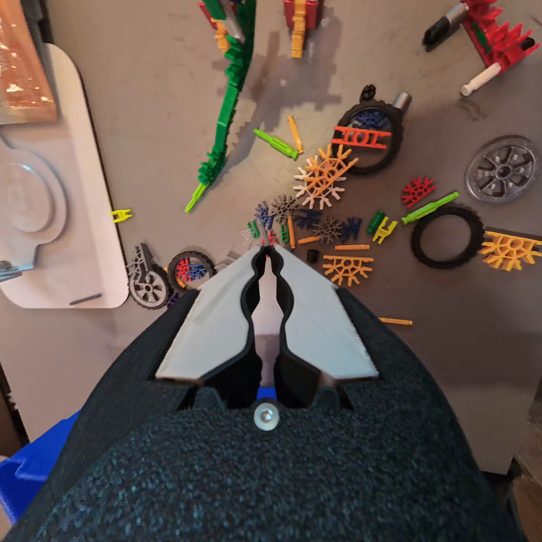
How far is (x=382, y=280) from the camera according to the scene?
184 millimetres

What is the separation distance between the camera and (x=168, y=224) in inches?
8.10

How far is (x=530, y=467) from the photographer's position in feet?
3.192

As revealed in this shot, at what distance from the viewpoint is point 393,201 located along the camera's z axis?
0.168 m

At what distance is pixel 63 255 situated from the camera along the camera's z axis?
0.757ft

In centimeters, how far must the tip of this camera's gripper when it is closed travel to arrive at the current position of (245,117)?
10.4

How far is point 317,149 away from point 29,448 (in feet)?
1.096

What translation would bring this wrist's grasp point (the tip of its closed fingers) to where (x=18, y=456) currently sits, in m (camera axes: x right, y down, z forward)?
(-0.203, 0.164, 0.031)

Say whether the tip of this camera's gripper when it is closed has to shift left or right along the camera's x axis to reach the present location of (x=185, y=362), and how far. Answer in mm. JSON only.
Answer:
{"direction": "left", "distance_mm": 25}

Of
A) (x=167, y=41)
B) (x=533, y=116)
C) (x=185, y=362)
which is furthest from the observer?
(x=167, y=41)

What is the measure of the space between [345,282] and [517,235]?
0.119 metres

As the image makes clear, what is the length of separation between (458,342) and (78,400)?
426 mm

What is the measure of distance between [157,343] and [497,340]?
242mm

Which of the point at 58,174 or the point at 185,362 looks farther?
the point at 58,174

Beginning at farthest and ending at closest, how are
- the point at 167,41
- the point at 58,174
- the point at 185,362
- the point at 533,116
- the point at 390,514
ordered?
the point at 58,174 → the point at 167,41 → the point at 533,116 → the point at 185,362 → the point at 390,514

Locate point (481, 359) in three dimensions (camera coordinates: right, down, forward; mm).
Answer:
(171, 72, 185)

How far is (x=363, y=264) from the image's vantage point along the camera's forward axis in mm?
184

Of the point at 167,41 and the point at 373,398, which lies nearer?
the point at 373,398

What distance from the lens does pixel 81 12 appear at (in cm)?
17.3

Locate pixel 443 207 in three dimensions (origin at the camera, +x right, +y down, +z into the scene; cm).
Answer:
(12.3, -4.5, 16.2)

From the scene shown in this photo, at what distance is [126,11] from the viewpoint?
6.59 inches

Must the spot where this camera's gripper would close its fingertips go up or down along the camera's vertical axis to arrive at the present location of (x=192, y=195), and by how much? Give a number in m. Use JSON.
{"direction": "up", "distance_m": 0.049}

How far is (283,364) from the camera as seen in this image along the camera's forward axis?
0.075 meters

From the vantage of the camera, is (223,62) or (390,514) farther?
(223,62)

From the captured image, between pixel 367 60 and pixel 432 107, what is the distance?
53 mm

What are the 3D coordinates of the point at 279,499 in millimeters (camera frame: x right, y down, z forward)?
(2, 40, 40)

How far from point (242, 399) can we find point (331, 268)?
0.501ft
